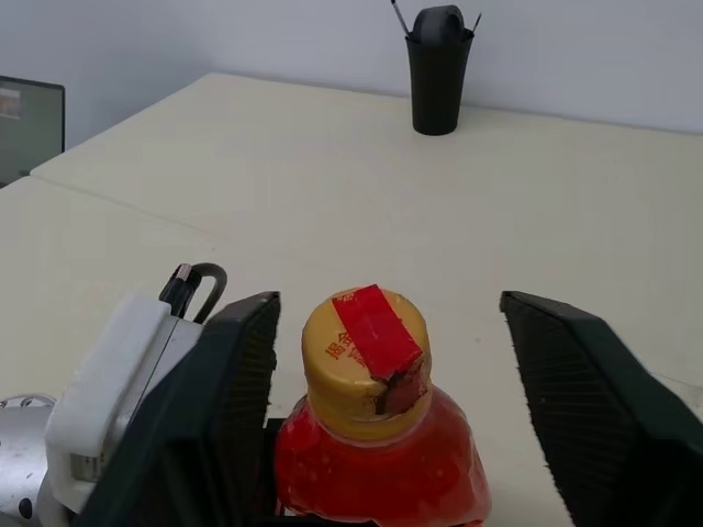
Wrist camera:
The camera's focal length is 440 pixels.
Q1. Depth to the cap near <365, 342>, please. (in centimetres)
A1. 8.8cm

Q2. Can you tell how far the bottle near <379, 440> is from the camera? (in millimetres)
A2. 98mm

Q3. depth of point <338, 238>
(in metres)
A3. 0.434m

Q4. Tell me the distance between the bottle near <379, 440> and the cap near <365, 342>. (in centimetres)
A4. 2.7cm

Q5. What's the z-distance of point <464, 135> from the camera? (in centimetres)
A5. 57.0cm

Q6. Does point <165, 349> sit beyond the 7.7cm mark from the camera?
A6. Yes

